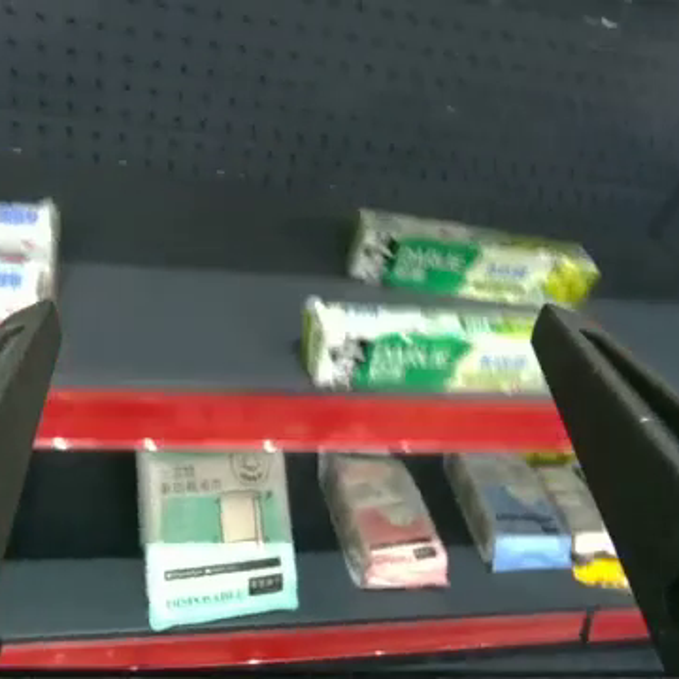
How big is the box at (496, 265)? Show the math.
True size ≈ 22.2 cm
Edges: (355, 244), (594, 280)
Apparent size = sqrt((594 - 355)^2 + (280 - 244)^2) = 242 px
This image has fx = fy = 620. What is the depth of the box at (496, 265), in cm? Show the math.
Distance = focal length * true size / apparent size = 620 * 22.2 / 242 = 56.9 cm
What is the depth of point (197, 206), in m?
0.59
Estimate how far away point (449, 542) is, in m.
0.87
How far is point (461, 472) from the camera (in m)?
0.92
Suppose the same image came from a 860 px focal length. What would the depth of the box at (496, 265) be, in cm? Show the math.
Distance = focal length * true size / apparent size = 860 * 22.2 / 242 = 78.9 cm
